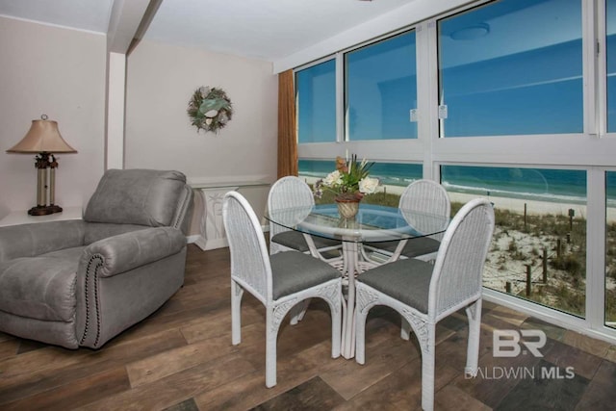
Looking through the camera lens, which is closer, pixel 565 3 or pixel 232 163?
pixel 565 3

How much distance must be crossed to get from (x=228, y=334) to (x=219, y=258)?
1.61 meters

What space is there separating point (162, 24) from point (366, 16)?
1.93m

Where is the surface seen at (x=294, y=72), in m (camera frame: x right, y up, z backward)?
(-0.18, 1.71, -4.49)

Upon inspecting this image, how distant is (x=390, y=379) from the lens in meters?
1.70

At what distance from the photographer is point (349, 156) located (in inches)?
150

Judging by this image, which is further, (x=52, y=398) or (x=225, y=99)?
(x=225, y=99)

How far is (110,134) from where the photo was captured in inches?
135

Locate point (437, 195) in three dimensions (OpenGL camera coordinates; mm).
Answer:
(922, 69, -2484)

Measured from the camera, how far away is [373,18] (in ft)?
10.4

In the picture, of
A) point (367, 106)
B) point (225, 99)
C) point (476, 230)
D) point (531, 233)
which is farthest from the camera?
point (225, 99)

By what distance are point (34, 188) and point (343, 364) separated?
336cm

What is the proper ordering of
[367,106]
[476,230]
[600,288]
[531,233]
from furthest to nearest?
[367,106], [531,233], [600,288], [476,230]

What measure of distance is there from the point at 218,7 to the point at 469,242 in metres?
2.74

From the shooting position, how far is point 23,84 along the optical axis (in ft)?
10.7

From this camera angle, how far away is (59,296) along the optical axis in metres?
1.83

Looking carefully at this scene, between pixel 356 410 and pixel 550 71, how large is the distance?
2355mm

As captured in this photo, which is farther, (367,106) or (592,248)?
(367,106)

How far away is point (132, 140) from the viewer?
3807mm

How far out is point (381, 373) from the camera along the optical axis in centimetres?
175

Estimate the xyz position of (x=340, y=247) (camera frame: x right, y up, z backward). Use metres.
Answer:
(0.22, -0.29, -2.39)

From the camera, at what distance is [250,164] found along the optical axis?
4.67m

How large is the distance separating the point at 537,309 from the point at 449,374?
107cm
